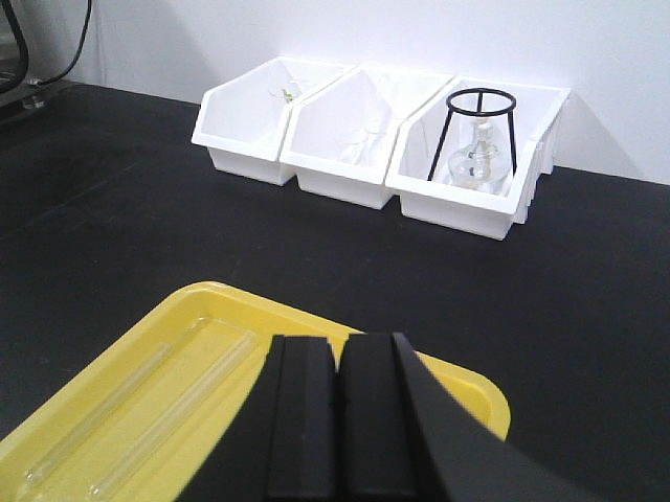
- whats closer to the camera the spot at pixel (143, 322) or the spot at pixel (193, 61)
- Comparing how far the spot at pixel (143, 322) and the spot at pixel (193, 61) are from the camera, the nearer is the spot at pixel (143, 322).
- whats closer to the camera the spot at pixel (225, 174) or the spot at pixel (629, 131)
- Comparing how far the spot at pixel (225, 174) and the spot at pixel (629, 131) are from the camera, the nearer is the spot at pixel (629, 131).
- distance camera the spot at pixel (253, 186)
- Seen from the camera, the spot at pixel (253, 186) lies at a depth of 75.0 cm.
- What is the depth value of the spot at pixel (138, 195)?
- The spot at pixel (138, 195) has a depth from the camera of 75.2 cm.
